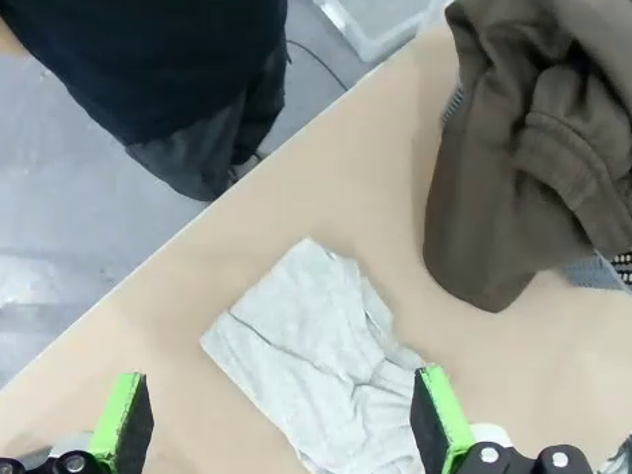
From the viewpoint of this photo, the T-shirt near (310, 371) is 50.1 centimeters away.
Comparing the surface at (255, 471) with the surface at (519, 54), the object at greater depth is the surface at (255, 471).
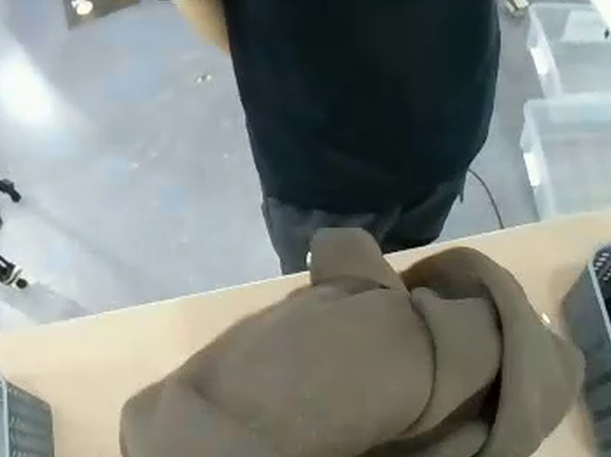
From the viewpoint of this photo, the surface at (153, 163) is 184.0 centimeters away.
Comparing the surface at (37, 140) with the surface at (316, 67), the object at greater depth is the surface at (37, 140).
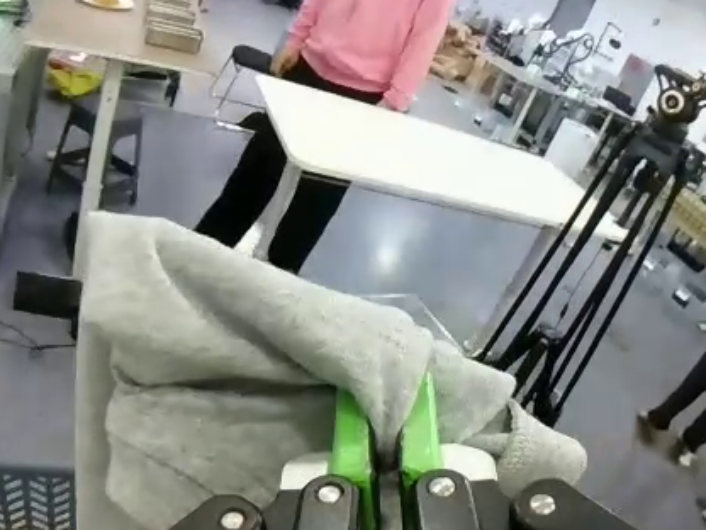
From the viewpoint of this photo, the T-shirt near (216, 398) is 13.7 centimeters away.
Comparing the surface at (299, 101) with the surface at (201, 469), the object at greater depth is the surface at (299, 101).
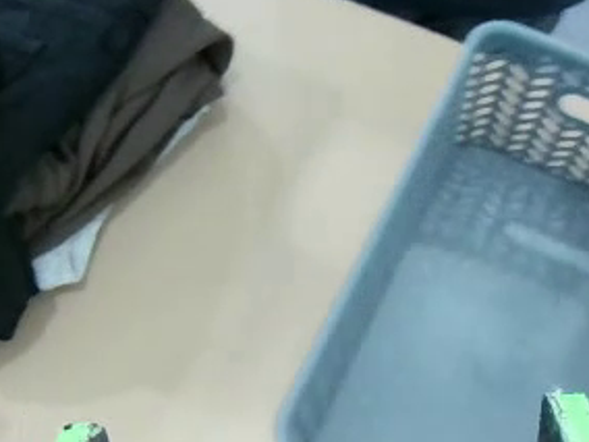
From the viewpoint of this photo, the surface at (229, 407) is 47.7 centimeters away.
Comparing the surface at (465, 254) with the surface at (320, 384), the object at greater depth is the surface at (465, 254).
